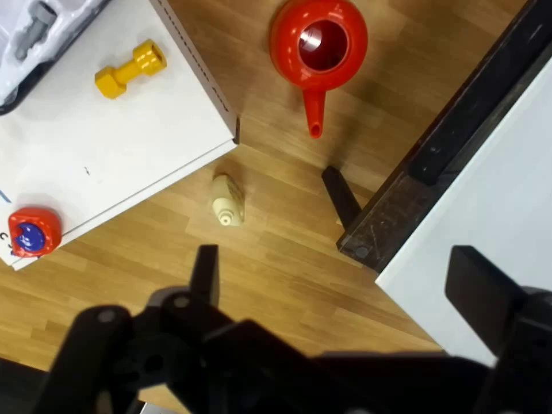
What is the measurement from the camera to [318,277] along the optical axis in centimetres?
66.8

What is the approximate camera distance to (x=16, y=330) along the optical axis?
694 millimetres

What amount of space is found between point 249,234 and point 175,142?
21.9cm

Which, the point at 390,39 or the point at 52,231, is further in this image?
the point at 390,39

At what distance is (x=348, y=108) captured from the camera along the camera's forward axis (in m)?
0.555

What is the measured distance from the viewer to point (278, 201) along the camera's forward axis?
607 millimetres

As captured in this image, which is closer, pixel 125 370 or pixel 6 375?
pixel 125 370

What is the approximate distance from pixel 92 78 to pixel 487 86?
361mm

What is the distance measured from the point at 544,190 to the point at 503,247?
0.063 m

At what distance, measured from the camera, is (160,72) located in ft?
1.368

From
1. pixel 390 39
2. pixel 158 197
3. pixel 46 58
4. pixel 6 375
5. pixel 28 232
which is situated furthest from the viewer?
pixel 6 375

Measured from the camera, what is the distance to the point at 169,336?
0.359 feet

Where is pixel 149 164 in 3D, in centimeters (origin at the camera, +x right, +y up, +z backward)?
(-14.1, 4.7, -46.1)

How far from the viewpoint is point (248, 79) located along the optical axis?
532mm

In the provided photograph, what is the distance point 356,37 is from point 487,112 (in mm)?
160

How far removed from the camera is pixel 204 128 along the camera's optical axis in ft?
1.458

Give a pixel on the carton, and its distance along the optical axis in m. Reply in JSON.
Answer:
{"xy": [130, 138], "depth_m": 0.448}

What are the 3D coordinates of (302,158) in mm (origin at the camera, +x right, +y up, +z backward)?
(36, 67, -581)
